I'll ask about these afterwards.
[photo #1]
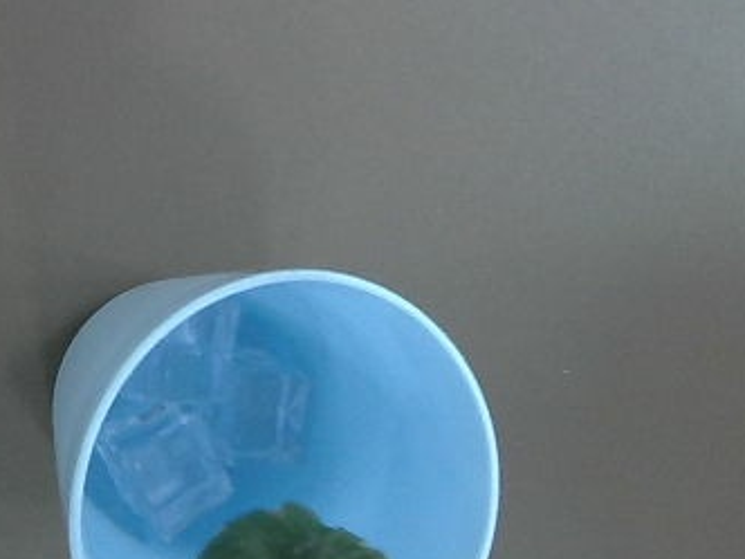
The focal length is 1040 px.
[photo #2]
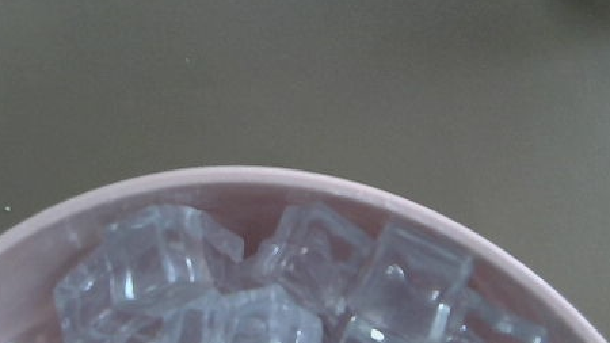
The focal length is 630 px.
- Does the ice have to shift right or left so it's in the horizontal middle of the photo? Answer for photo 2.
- left
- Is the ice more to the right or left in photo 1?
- left
